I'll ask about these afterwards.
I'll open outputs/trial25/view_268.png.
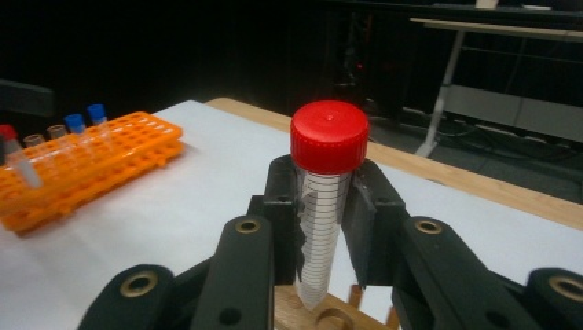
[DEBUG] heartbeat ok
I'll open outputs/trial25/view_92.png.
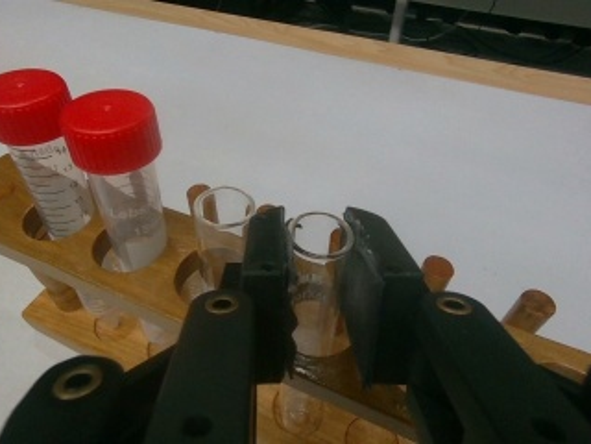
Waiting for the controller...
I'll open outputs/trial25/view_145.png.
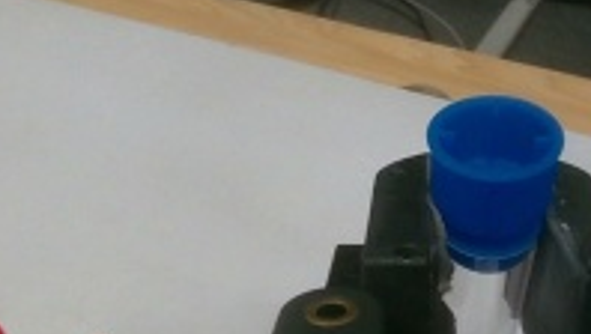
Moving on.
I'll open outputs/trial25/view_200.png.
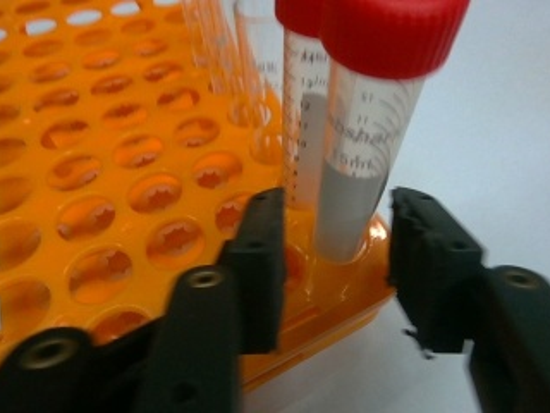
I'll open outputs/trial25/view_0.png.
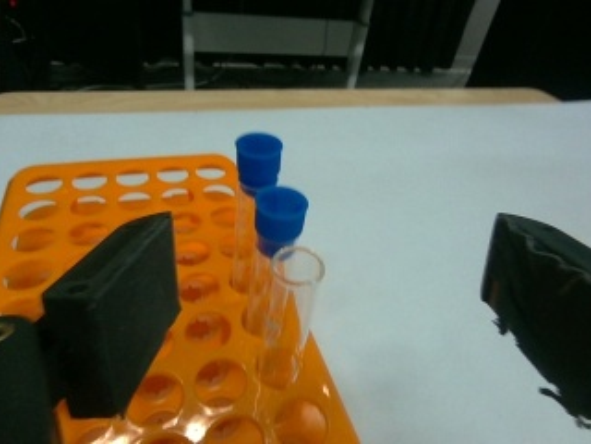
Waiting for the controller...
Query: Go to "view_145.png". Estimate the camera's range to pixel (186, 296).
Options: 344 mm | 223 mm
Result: 344 mm
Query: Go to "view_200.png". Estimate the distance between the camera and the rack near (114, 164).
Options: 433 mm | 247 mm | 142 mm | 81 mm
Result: 142 mm
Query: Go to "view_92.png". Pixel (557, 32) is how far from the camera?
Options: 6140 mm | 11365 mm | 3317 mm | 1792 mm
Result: 1792 mm
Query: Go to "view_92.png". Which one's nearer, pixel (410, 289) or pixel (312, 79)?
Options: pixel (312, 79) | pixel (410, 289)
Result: pixel (410, 289)
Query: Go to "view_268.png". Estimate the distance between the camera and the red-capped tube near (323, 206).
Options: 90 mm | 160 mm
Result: 90 mm
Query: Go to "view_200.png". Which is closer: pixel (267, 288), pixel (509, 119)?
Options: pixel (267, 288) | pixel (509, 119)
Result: pixel (267, 288)
